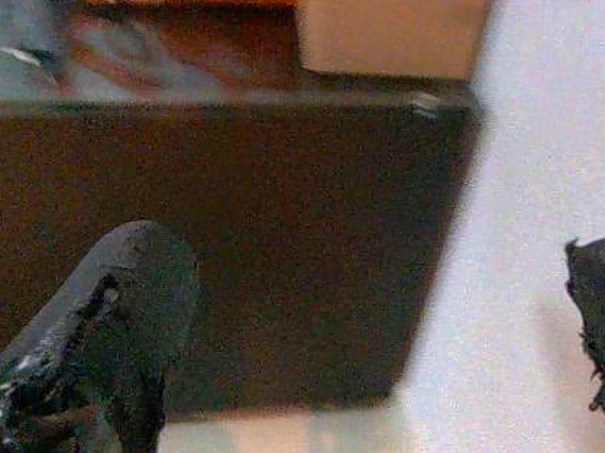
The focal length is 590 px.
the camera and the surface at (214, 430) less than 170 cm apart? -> yes
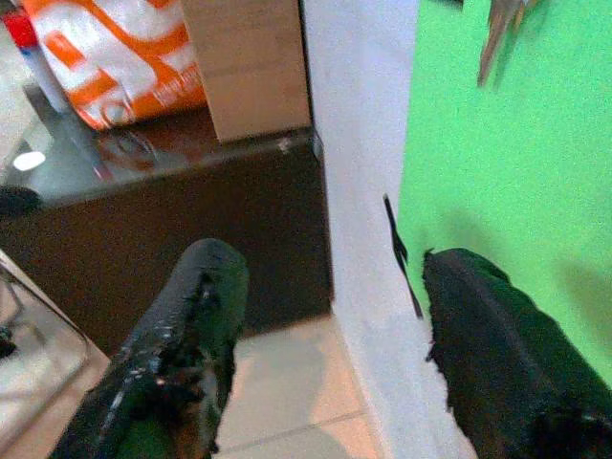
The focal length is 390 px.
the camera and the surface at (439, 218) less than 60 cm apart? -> yes
